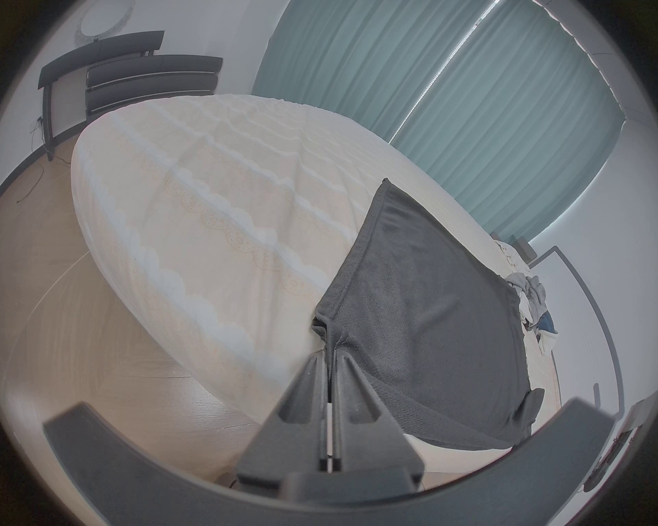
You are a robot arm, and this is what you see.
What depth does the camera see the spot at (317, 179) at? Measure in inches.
9.4 inches
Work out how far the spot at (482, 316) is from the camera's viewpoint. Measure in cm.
24.9 centimeters
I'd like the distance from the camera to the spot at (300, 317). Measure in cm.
11.9 centimeters
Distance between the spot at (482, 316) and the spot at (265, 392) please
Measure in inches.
13.8 inches
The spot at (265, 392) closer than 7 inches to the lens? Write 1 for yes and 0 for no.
1
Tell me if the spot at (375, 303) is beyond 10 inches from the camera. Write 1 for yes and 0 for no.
0
